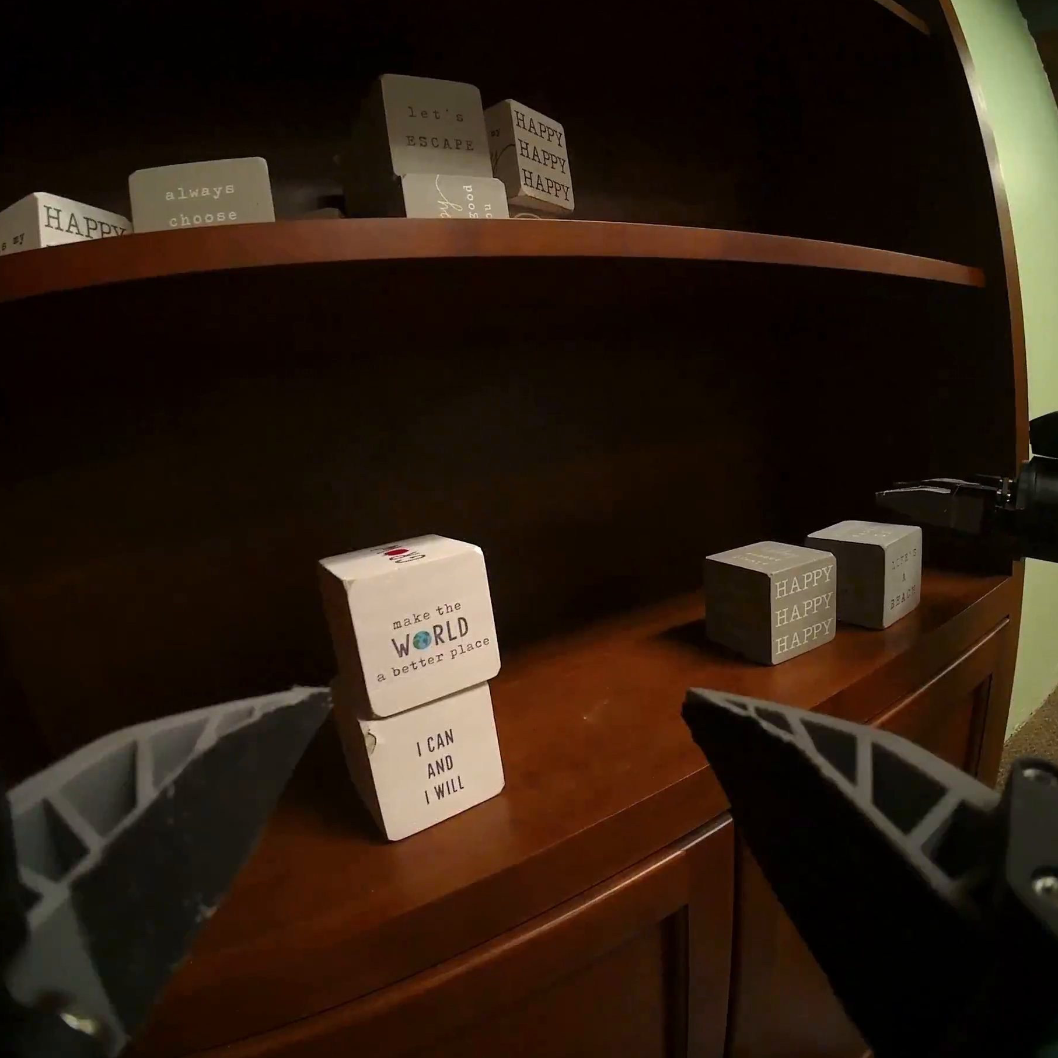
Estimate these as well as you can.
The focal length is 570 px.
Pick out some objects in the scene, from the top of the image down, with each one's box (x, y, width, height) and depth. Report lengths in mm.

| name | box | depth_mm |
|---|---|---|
| white block with text | [485, 100, 90, 115] | 407 |
| white block with text | [128, 157, 147, 75] | 284 |
| white block with text | [372, 174, 137, 47] | 348 |
| white block with text | [807, 520, 115, 109] | 441 |
| white block with text | [319, 535, 181, 182] | 291 |
| white block with text | [704, 541, 133, 124] | 421 |
| white block with text | [334, 680, 170, 160] | 302 |

